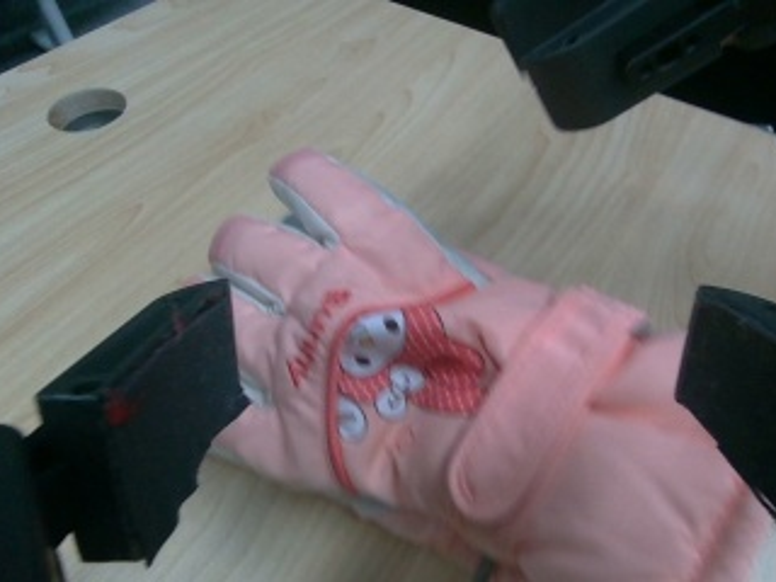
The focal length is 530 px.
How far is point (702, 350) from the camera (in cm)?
8.8
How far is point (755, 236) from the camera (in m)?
0.299
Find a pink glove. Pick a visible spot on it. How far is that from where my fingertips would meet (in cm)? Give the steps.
Where the fingertips would meet: pixel (454, 326), depth ≈ 11.4 cm
Pink glove: pixel (457, 389), depth ≈ 14.8 cm
Ahead = object depth − fingertip depth = 14.8 − 11.4 = 3.4 cm
Right of the fingertips ≈ 0.4 cm
Down from the fingertips ≈ 2.0 cm
Total distance = √(ahead² + right² + down²) = √(3.4² + 0.4² + 2.0²) = 4.0 cm
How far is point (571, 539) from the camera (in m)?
0.121
